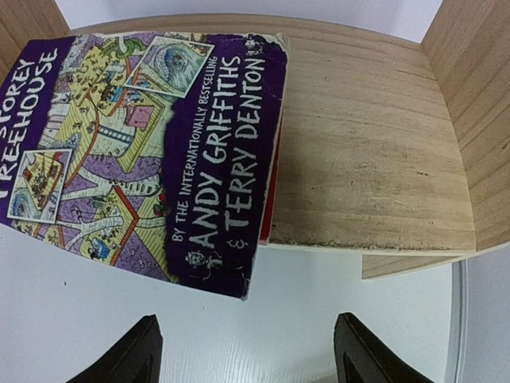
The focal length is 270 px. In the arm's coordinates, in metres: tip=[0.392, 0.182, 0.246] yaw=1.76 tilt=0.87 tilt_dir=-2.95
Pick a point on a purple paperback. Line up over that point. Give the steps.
Purple paperback: pixel (143, 144)
Spot straight below the gripper: (250, 312)
Error right in the picture ≈ -0.046 m
Error up in the picture ≈ 0.079 m
Picture right, in the arm's axes = (cos(yaw), sin(yaw)) = (cos(1.76), sin(1.76)) = (-0.188, 0.982)
Picture up, in the arm's axes = (-sin(yaw), cos(yaw)) = (-0.982, -0.188)
Move = error right × picture right + error up × picture up = -0.046 × (-0.188, 0.982) + 0.079 × (-0.982, -0.188) = (-0.069, -0.060) m
Goal = tip + move = (0.392, 0.182) + (-0.069, -0.060) = (0.323, 0.122) m
Distance to move = √((-0.069)² + (-0.060)²) = 0.091 m
Lined up before moving (within 0.02 m)? 0.091 ≥ 0.02, so no
